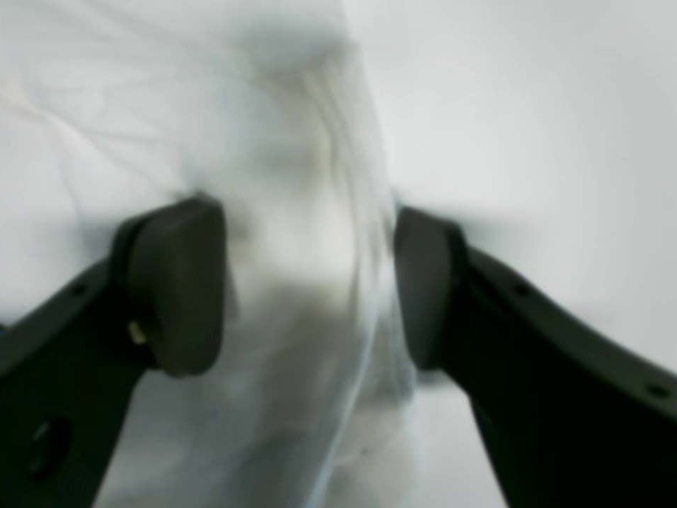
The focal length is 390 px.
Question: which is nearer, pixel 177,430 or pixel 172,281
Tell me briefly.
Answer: Pixel 172,281 is in front.

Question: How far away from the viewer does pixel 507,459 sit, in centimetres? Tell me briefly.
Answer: Roughly 7.7cm.

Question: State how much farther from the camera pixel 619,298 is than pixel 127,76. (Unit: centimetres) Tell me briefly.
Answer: Roughly 5.1cm.

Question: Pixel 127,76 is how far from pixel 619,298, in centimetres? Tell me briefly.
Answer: Straight line: 18.5cm.

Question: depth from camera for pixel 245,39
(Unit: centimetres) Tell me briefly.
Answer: Close to 10.7cm.

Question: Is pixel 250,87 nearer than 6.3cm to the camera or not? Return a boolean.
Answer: False

